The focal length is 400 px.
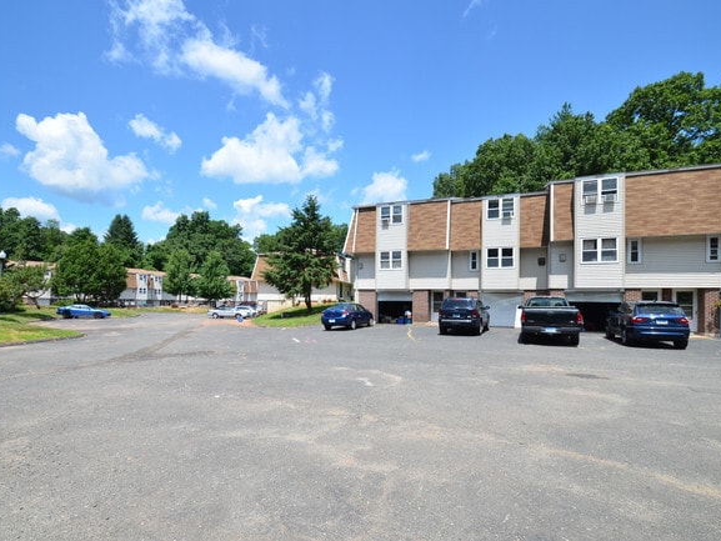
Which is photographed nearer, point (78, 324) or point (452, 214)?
point (452, 214)

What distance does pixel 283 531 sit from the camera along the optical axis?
3162mm

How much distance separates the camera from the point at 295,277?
105 ft

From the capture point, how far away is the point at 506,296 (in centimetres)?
2616

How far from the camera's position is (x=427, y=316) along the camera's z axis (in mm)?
28015

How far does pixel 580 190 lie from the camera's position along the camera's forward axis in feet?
75.3

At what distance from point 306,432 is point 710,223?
2445 cm

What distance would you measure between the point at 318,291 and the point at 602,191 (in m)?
32.1

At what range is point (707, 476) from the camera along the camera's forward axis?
159 inches

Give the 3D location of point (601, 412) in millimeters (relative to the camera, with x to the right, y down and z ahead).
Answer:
(3886, 2294, 6367)

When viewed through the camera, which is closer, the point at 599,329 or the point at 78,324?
the point at 599,329

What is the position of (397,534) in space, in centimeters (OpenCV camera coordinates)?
(29, 203, 310)

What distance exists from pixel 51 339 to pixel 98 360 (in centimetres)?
936

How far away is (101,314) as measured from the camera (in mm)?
43812

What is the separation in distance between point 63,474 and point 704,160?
146 ft

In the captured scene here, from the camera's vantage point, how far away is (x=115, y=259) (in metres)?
59.0

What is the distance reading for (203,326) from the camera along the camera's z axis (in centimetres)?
2896

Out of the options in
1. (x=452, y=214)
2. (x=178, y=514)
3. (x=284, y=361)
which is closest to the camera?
(x=178, y=514)

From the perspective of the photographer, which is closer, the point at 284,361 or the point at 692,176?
the point at 284,361

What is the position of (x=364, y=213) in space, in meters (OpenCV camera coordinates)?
(0.31, -4.39, 30.76)

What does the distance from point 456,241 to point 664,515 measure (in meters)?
24.7

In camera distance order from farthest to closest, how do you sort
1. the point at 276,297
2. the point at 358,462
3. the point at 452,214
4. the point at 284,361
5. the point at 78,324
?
the point at 276,297
the point at 78,324
the point at 452,214
the point at 284,361
the point at 358,462

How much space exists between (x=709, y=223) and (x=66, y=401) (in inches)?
1068
